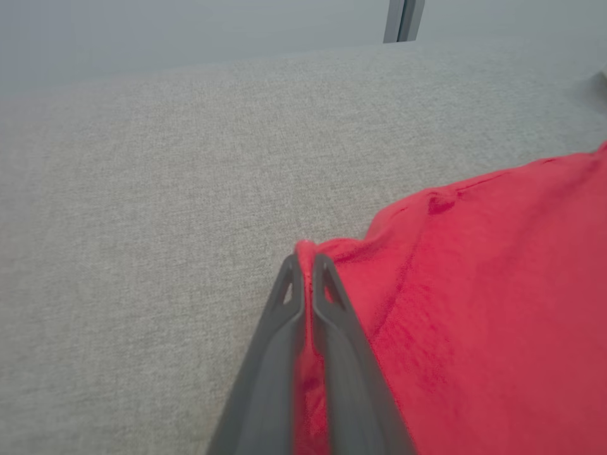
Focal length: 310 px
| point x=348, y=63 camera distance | 26.9 centimeters. |
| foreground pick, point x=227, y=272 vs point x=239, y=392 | Point x=239, y=392. |
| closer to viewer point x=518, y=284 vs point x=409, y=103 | Point x=518, y=284. |
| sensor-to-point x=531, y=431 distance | 9.1 centimeters. |
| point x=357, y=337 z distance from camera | 7.0 centimeters. |
